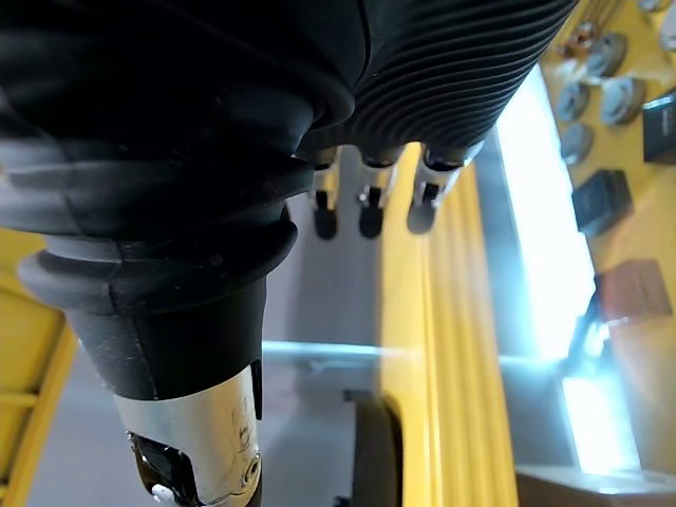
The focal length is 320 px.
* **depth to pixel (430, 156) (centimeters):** 12.5
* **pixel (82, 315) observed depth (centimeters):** 6.1
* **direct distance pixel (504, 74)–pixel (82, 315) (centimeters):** 10.6
